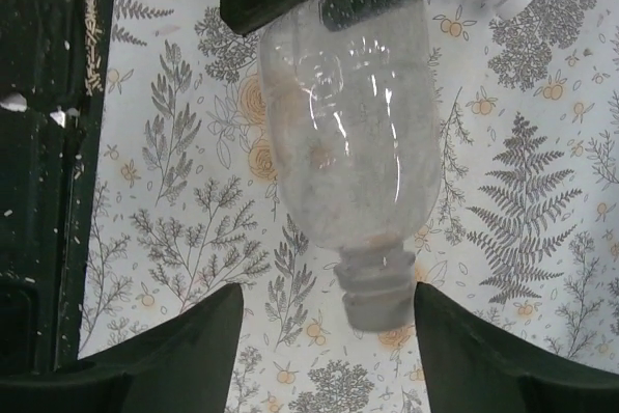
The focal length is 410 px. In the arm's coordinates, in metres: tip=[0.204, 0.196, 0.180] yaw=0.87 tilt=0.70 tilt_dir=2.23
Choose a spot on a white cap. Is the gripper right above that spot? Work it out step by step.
White cap: at (505, 7)
Where the gripper would land: (294, 223)
Offset right in the picture: about 0.136 m
Offset up in the picture: about 0.145 m
Picture right, in the arm's axes = (cos(yaw), sin(yaw)) = (cos(0.87), sin(0.87)) = (0.645, 0.764)
Picture up, in the arm's axes = (-sin(yaw), cos(yaw)) = (-0.764, 0.645)
Move = offset right * picture right + offset up * picture up = 0.136 * (0.645, 0.764) + 0.145 * (-0.764, 0.645) = (-0.023, 0.197) m
Goal = tip + move = (0.204, 0.196) + (-0.023, 0.197) = (0.181, 0.393) m
Distance to move = sqrt((-0.023)^2 + 0.197^2) = 0.198 m
Lined up (within 0.02 m)? 0.198 >= 0.02, so no
